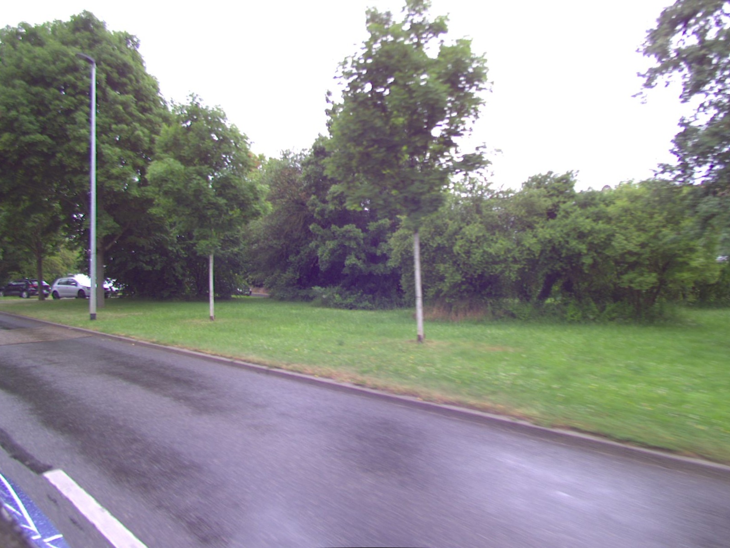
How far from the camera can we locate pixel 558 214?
52.8 feet

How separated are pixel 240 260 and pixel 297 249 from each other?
378 cm

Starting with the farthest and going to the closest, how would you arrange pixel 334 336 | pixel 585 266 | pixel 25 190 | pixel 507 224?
1. pixel 25 190
2. pixel 507 224
3. pixel 585 266
4. pixel 334 336

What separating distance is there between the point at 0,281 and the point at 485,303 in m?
50.6

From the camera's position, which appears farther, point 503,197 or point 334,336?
point 503,197

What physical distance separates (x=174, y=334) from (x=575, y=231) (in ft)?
41.2

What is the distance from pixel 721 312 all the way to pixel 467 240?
38.0 ft

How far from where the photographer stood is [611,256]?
589 inches

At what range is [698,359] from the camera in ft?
22.9

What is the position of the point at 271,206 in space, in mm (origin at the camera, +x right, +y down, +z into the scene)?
(-2945, -2051, 14383)

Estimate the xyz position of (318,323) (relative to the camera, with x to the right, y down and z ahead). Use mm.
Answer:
(-1609, 1648, 15837)

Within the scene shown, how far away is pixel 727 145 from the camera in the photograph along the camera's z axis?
839 centimetres

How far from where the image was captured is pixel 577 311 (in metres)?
15.6

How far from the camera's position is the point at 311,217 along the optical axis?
84.3 ft

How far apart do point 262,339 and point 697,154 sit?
9.85m

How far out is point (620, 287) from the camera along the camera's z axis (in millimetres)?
17465

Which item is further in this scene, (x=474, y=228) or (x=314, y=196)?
(x=314, y=196)

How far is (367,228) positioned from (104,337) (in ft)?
47.7

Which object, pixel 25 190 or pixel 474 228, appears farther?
pixel 25 190

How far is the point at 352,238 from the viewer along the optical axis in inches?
846

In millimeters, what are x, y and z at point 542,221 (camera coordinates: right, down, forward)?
(6485, -1868, 16425)

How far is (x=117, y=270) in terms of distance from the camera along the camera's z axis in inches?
1005

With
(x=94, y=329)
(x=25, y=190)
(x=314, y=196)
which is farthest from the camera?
(x=314, y=196)
